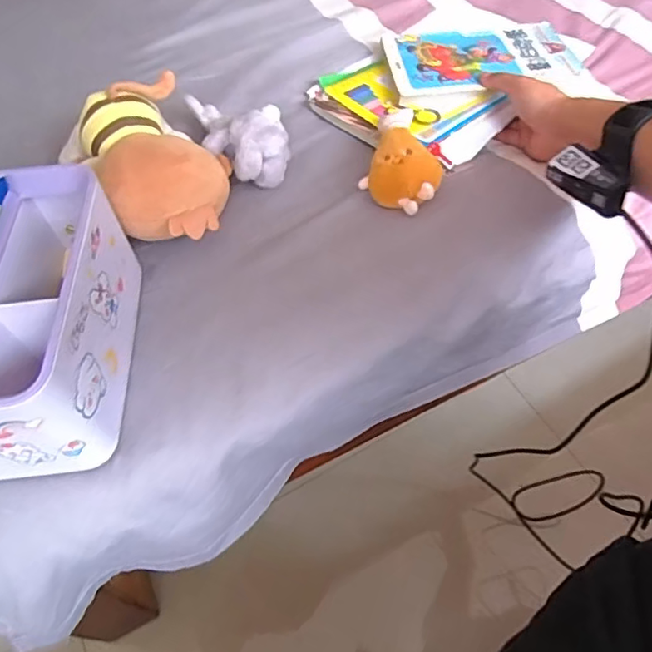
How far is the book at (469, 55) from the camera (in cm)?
66.0
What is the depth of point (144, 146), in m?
0.49
